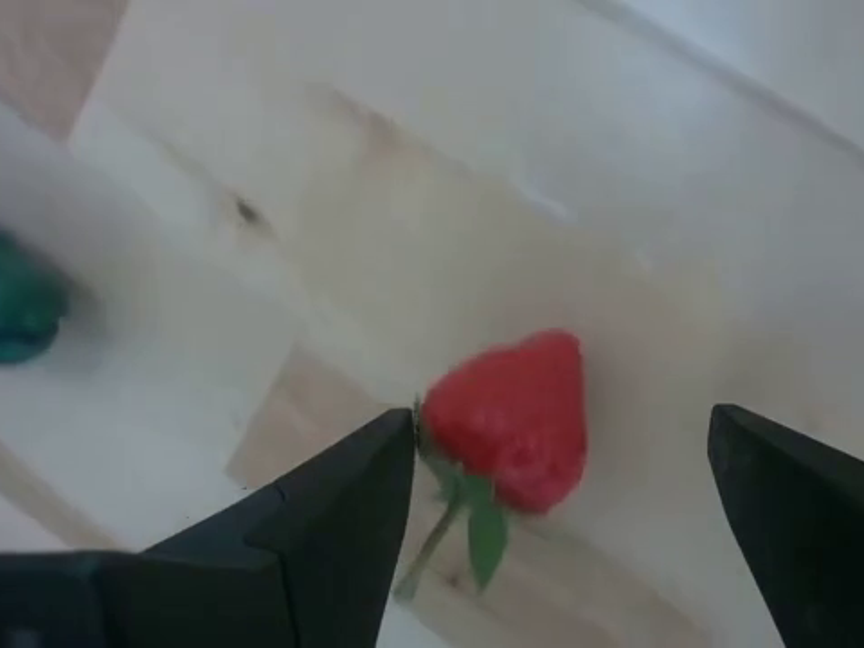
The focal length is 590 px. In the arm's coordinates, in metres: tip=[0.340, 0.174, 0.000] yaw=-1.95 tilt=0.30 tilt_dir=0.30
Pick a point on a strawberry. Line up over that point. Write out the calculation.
Strawberry: pixel (503, 405)
Going straight down, the gripper lands at: (564, 426)
Offset right in the picture ≈ -0.009 m
Offset up in the picture ≈ 0.007 m
Picture right, in the arm's axes = (cos(yaw), sin(yaw)) = (cos(-1.95), sin(-1.95)) = (-0.370, -0.929)
Picture up, in the arm's axes = (-sin(yaw), cos(yaw)) = (0.929, -0.370)
Move = offset right × picture right + offset up × picture up = -0.009 × (-0.370, -0.929) + 0.007 × (0.929, -0.370) = (0.010, 0.006) m
Target = tip + move = (0.340, 0.174) + (0.010, 0.006) = (0.350, 0.180) m
Length of the move = √(0.010² + 0.006²) = 0.012 m
Already lined up (within 0.02 m)? 0.012 < 0.02, so yes
